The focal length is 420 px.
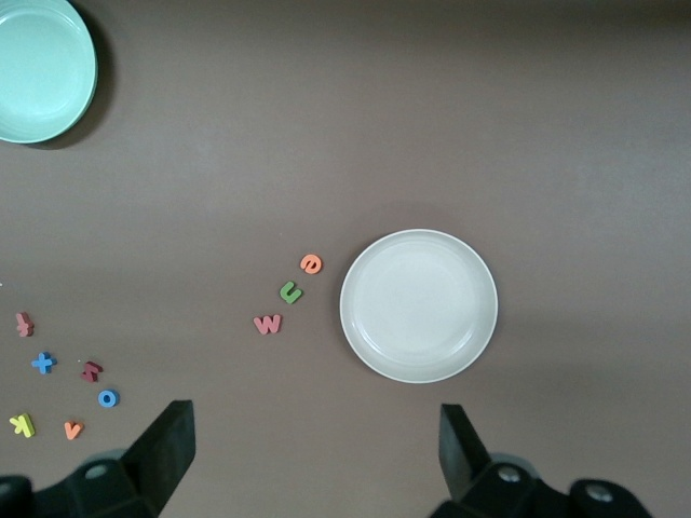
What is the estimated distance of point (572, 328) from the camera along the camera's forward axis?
54.0cm

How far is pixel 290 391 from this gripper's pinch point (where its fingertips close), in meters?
0.431

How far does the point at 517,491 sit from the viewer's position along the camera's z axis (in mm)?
98

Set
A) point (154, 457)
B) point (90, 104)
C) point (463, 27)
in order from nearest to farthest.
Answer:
point (154, 457)
point (463, 27)
point (90, 104)

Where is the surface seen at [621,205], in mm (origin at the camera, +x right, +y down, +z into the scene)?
(345, -70, 523)

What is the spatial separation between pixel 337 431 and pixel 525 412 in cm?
25.4

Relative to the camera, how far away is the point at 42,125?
1.811 feet

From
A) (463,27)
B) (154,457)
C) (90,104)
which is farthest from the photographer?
(90,104)

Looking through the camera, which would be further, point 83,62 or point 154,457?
point 83,62

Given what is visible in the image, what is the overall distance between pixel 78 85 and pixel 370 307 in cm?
48.3

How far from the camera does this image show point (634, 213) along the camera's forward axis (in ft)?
1.716

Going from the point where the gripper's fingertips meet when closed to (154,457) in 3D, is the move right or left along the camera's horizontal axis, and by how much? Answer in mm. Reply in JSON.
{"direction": "left", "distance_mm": 45}

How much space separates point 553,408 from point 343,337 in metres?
0.294

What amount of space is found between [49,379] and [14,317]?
100 mm

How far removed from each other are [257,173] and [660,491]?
0.680 metres

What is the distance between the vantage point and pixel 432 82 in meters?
0.524

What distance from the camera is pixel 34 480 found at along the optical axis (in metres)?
0.608

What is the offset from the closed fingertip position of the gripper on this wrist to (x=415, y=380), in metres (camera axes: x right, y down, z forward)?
(0.097, 0.095, 0.376)

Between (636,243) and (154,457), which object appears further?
(636,243)

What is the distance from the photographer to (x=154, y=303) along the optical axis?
57.3 centimetres

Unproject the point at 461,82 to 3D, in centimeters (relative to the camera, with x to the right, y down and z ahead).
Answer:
(14.2, -22.4, 52.2)

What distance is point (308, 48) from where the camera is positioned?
529 millimetres

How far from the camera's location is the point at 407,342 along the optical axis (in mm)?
548

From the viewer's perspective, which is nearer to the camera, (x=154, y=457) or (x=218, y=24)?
(x=154, y=457)

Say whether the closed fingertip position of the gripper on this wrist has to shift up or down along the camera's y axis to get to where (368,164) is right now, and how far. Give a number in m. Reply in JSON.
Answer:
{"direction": "up", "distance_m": 0.183}

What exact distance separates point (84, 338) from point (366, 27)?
568 mm

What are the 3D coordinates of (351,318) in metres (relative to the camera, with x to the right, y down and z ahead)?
(0.004, 0.075, 0.542)
